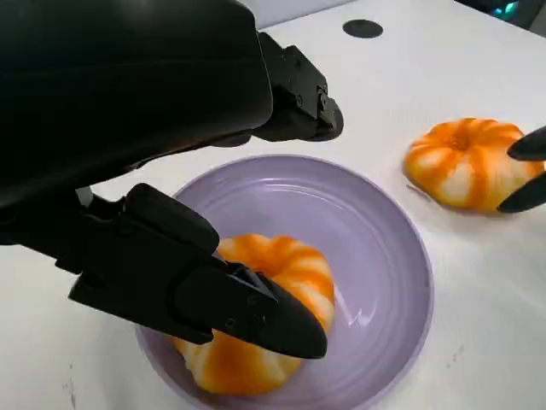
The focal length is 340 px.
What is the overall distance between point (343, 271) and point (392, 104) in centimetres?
20.7

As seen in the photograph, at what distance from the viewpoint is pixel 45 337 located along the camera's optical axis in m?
0.223

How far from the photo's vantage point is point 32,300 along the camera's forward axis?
239 mm

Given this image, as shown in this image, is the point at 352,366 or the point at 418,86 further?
the point at 418,86

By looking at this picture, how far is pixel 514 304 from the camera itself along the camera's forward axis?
0.230 meters

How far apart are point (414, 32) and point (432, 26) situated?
0.106ft

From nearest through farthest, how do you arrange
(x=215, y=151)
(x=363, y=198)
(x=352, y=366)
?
1. (x=352, y=366)
2. (x=363, y=198)
3. (x=215, y=151)

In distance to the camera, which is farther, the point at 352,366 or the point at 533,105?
the point at 533,105

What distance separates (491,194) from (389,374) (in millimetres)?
157

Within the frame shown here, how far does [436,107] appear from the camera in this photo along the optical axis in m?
0.351

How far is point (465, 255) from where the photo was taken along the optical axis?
0.252m

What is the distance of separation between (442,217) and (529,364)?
113 millimetres

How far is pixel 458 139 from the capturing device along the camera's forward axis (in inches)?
11.22

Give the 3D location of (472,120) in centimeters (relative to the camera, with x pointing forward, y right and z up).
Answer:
(29.4, 17.2, 7.6)

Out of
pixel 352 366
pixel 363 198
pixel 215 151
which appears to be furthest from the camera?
pixel 215 151

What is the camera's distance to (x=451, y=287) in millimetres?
238

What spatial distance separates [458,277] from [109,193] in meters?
0.295

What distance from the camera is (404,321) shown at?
0.677 ft

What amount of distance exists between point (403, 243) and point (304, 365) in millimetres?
106

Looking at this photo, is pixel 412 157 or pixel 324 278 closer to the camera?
pixel 324 278

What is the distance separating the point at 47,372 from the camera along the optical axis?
0.689 ft

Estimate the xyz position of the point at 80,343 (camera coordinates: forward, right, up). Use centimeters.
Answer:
(22.0, -13.1, -9.1)

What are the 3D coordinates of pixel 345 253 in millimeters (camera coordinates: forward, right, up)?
(249, 50, -35)
